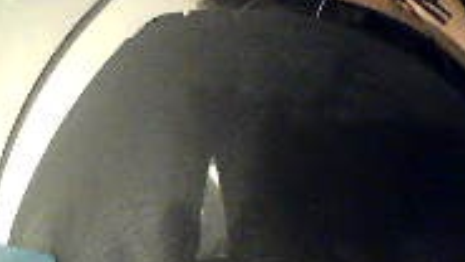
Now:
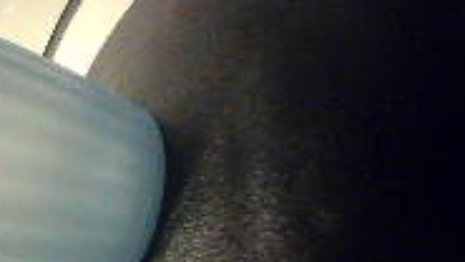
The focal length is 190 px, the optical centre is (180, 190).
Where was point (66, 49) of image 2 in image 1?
[21, 145]
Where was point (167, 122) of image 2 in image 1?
[56, 258]
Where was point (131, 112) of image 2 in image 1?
[45, 259]
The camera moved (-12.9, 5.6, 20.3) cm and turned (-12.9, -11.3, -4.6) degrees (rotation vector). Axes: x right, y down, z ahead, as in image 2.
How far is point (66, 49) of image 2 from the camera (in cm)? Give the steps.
Same point in image 1: (21, 145)
Lens distortion: too large to triangulate
Depth: about 39.8 cm
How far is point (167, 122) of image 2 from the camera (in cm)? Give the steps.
Same point in image 1: (56, 258)
Lens distortion: too large to triangulate
Depth: about 8.0 cm
